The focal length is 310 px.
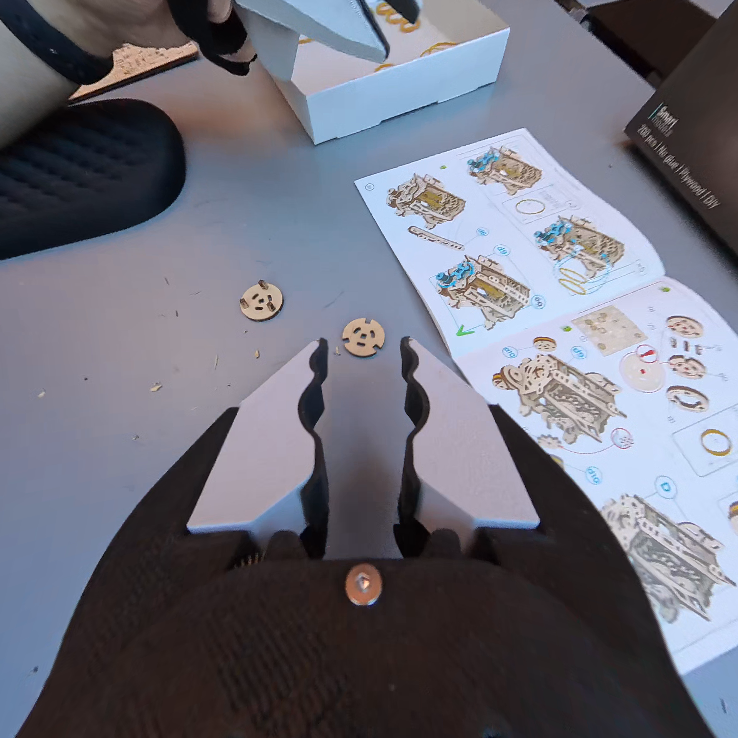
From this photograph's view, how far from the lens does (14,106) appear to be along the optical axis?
0.20 metres

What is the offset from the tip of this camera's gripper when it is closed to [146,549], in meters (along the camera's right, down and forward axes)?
(-0.041, 0.047, -0.094)

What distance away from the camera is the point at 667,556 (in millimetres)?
135

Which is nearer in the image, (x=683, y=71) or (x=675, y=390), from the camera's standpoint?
(x=675, y=390)

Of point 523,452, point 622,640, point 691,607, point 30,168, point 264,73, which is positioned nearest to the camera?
point 622,640

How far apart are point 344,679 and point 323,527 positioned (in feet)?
0.36

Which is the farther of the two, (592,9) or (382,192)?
(592,9)

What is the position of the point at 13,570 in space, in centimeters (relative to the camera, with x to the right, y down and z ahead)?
(-16.5, 9.4, 14.4)

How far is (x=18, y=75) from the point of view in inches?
7.44

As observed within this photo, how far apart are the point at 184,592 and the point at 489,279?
19.2 centimetres

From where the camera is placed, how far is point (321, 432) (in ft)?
0.53

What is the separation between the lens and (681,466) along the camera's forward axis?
0.481 feet

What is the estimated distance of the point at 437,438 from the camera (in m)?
0.08

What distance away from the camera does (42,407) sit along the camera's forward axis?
0.17m

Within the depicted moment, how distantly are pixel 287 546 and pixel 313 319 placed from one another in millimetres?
145

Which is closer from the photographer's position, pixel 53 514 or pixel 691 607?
pixel 691 607

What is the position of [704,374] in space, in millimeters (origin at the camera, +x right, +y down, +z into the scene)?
(173, 3, 160)

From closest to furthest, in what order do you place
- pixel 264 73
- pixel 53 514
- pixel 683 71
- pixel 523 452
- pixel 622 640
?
pixel 622 640, pixel 523 452, pixel 53 514, pixel 683 71, pixel 264 73

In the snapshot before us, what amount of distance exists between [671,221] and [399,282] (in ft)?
0.60

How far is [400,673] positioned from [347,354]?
0.15 m

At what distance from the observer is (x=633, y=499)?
14.3 centimetres

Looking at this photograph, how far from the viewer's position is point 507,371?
16.6 cm

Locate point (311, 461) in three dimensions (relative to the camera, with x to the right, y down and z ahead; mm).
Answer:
(-14, 23, 76)

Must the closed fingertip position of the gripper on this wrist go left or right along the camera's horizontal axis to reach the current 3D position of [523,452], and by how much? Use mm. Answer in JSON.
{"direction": "right", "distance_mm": 41}

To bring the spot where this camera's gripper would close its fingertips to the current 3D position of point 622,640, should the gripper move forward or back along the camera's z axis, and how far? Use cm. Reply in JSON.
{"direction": "back", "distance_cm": 10.6}

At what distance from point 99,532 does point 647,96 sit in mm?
473

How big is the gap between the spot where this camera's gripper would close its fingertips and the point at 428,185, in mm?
146
